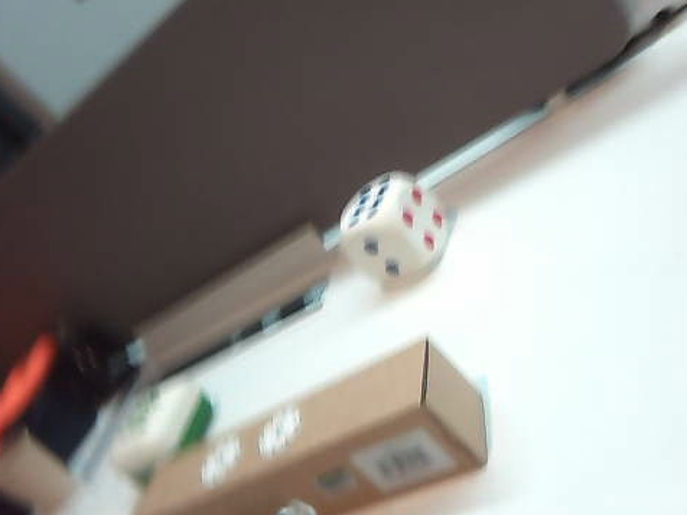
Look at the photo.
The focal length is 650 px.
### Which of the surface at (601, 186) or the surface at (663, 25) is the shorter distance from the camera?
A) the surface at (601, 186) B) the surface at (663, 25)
A

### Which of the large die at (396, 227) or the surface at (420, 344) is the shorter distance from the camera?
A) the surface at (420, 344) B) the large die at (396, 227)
A

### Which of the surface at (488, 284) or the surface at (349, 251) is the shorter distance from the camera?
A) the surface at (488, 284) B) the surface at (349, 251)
A

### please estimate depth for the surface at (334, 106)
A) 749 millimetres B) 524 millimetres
A

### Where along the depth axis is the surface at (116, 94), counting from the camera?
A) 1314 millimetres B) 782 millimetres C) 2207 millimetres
B

